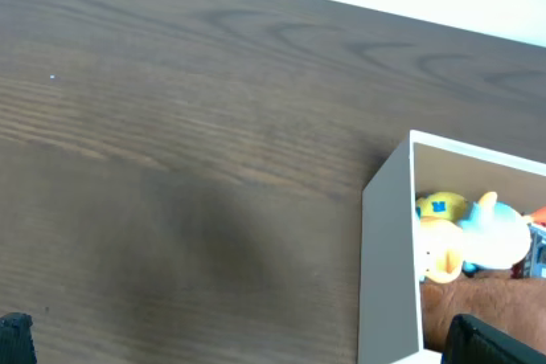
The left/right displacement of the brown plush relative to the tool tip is 20 centimetres right.
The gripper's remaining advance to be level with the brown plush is 16 centimetres.
